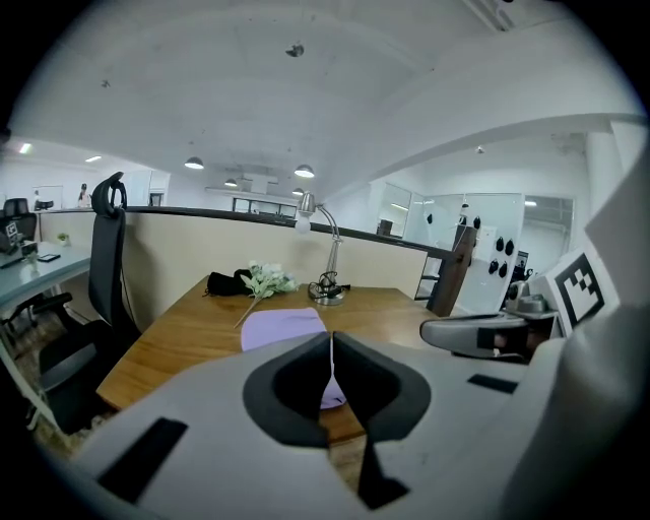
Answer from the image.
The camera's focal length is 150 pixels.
How far does the spot at x=396, y=351 lie from the point of view of this shot (inches)? Answer in JSON. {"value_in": 2.8}
distance camera the spot at x=370, y=191
I need it in inches. Answer in JSON. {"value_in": 129.7}
How much is the distance from the spot at x=458, y=229 to the spot at x=419, y=263 (inches)? Answer in JSON. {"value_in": 29.1}
The spot at x=394, y=251 is less than 65 inches from camera, true? Answer in JSON. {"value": true}
At what distance from the camera does the spot at x=458, y=229 appear (inches)? Answer in JSON. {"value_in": 45.3}
Guess how far the spot at x=332, y=310 is from the lens. I need it in inches. Answer in JSON. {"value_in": 21.0}
